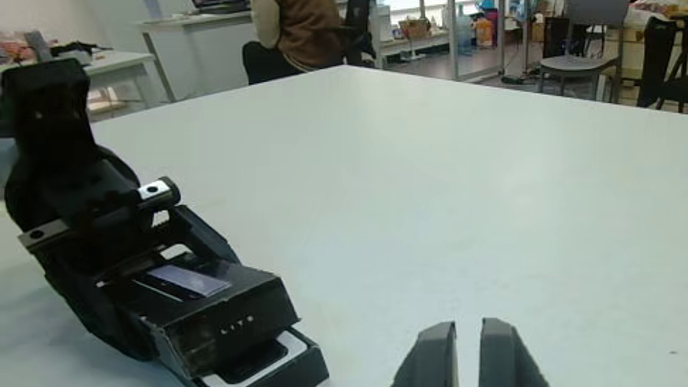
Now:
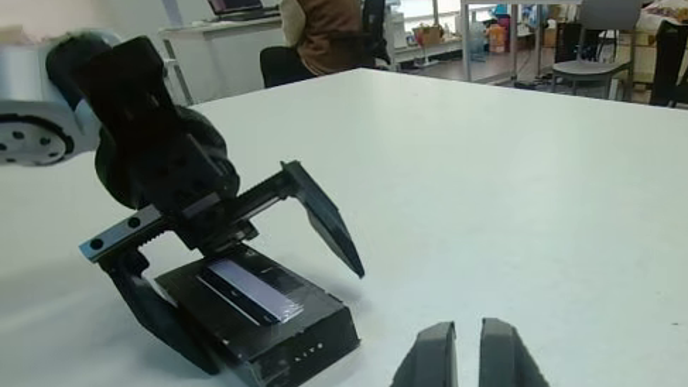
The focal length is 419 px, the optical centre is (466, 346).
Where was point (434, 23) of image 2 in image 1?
[420, 16]
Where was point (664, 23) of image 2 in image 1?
[652, 19]
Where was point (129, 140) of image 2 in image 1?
moved
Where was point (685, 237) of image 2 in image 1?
[675, 250]
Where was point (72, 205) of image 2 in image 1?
hidden
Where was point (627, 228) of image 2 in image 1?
[616, 239]
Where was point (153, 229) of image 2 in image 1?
moved
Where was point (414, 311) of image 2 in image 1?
[393, 332]
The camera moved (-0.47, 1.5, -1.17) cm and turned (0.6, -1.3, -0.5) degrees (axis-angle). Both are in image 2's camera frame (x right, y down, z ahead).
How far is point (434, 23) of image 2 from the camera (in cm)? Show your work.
In image 1: (420, 16)
Lens distortion: small
Without the rotation = (420, 16) rotated by (-0.6, 1.3, 0.5) degrees = (433, 23)
Shift in x = 433 − 434 = -1 px, too small to triangulate
Estimated depth ≈ 364.0 cm
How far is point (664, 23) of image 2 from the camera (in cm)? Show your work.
In image 1: (652, 19)
Lens distortion: small
Without the rotation = (652, 19) rotated by (-0.6, 1.3, 0.5) degrees = (665, 24)
Shift in x = 665 − 664 = 1 px, too small to triangulate
Estimated depth ≈ 180.2 cm
